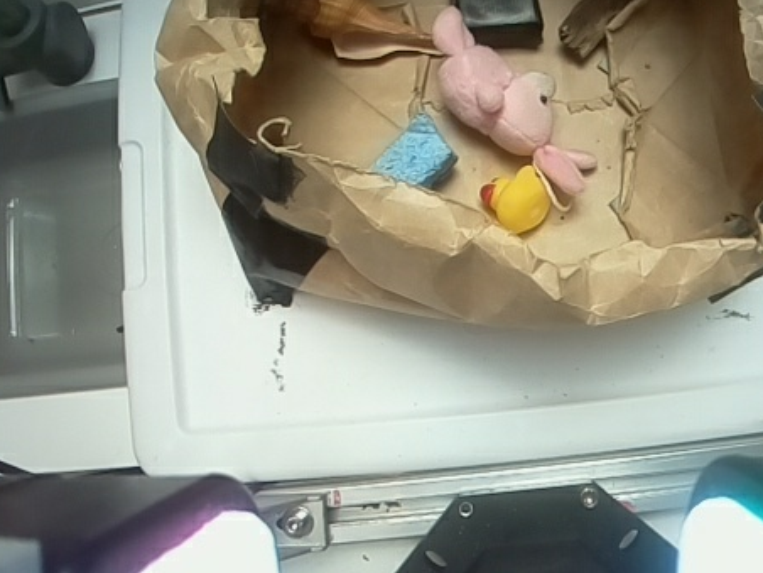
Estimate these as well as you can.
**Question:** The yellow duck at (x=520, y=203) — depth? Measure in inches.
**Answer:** 11.1 in.

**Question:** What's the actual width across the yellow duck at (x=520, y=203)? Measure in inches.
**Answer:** Just about 1.1 in.

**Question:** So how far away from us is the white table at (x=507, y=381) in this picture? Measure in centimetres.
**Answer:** Around 29.0 cm.

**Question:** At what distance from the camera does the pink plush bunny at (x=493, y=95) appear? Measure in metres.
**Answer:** Around 0.268 m.

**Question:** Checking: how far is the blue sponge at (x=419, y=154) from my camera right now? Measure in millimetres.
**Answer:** The depth is 277 mm.

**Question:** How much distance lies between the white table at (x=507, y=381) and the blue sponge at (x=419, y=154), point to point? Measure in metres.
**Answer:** Looks like 0.123 m.

